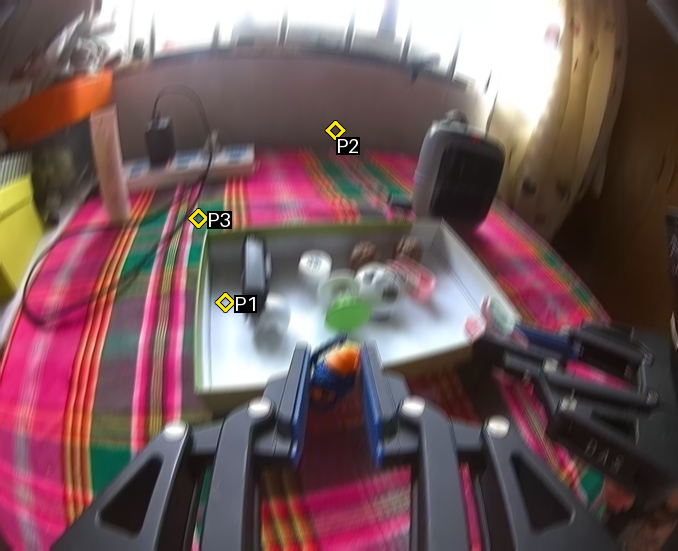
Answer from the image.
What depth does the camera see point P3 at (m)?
0.290
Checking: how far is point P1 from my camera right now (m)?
0.209
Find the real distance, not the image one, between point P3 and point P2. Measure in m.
0.397
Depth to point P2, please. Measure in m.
0.555
